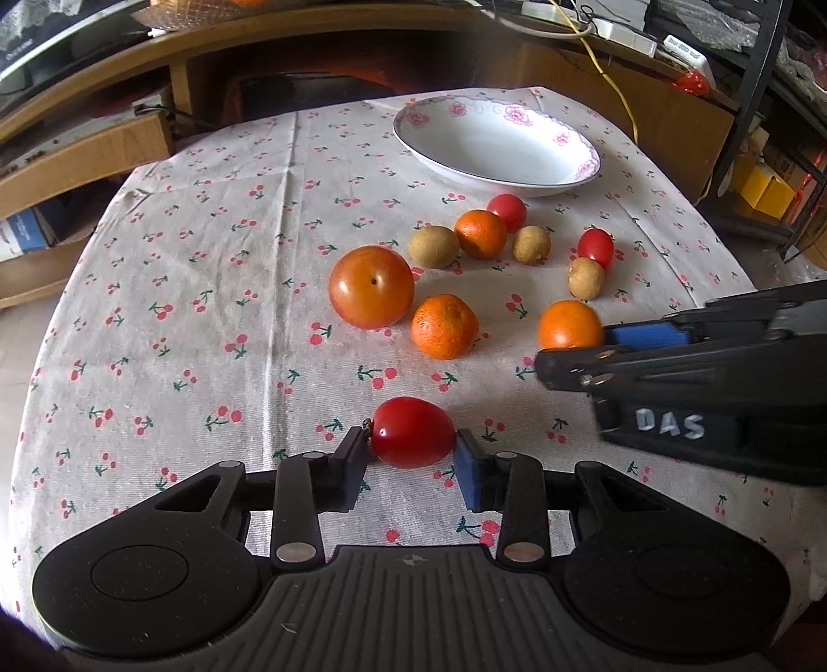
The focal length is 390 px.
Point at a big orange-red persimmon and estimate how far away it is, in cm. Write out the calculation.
Position in the image: (371, 287)
Opposite edges: (328, 287), (414, 287)
Apparent size = 414 - 328 = 86 px
Real size ≈ 4.1 cm
Depth = focal length · real size / apparent size = 390 · 4.1 / 86 = 18.6 cm
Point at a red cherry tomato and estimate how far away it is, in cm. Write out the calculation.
Position in the image: (412, 431)
Opposite edges: (410, 469), (416, 398)
Apparent size = √((416 - 410)² + (469 - 398)²) = 71 px
Real size ≈ 2.7 cm
Depth = focal length · real size / apparent size = 390 · 2.7 / 71 = 14.8 cm
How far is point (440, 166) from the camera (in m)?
0.245
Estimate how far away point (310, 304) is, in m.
0.209
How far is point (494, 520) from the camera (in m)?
0.150
